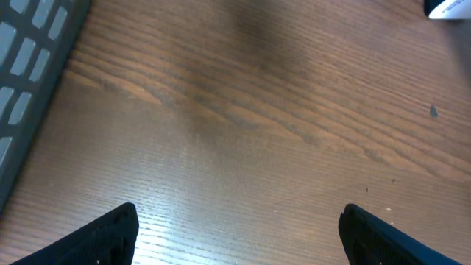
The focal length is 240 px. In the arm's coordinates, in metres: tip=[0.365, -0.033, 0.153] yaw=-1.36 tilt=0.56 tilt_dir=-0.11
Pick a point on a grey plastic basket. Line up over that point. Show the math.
Grey plastic basket: at (40, 22)
Going straight down, the gripper lands at: (207, 174)
Gap right in the picture: about -0.124 m
Gap up in the picture: about 0.114 m
Picture right, in the arm's axes = (cos(yaw), sin(yaw)) = (cos(-1.36), sin(-1.36)) = (0.209, -0.978)
Picture up, in the arm's axes = (-sin(yaw), cos(yaw)) = (0.978, 0.209)
Move = gap right * picture right + gap up * picture up = -0.124 * (0.209, -0.978) + 0.114 * (0.978, 0.209) = (0.086, 0.145) m
Goal = tip + move = (0.365, -0.033) + (0.086, 0.145) = (0.451, 0.112) m
Length of the move = sqrt(0.086^2 + 0.145^2) = 0.169 m
Lined up before moving (within 0.02 m)? 0.169 >= 0.02, so no
